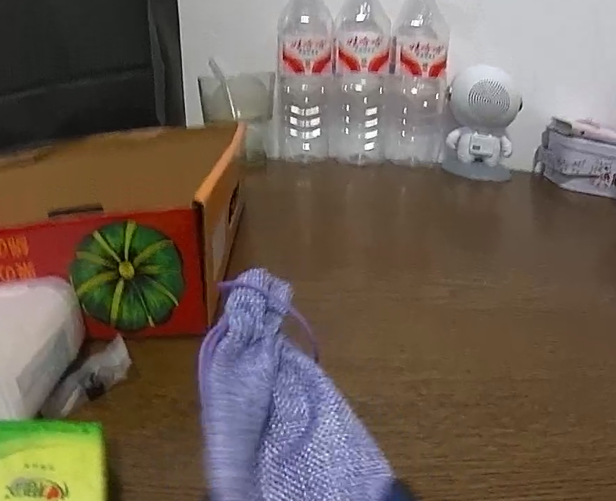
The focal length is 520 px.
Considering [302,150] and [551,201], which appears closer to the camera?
[551,201]

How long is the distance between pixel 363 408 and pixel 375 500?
83 millimetres

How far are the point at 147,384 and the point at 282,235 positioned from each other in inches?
7.41

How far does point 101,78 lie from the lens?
0.489m

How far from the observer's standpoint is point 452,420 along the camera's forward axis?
0.656 feet

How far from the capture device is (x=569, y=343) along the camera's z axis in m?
0.255

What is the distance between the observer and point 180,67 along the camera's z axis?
58.8cm

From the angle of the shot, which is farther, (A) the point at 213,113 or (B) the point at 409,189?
(A) the point at 213,113

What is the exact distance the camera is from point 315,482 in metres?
0.127

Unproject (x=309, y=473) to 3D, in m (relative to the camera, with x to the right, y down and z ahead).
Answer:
(0.000, 0.059, 0.129)

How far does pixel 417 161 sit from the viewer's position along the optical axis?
599mm

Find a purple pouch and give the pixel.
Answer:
(291, 439)

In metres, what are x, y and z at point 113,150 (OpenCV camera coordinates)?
(-0.169, -0.095, 0.430)

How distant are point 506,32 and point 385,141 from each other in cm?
21.1

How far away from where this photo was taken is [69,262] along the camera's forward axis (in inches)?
9.10

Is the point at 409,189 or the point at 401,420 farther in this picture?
the point at 409,189

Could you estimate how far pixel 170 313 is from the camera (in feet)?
0.808

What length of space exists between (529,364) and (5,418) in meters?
0.238
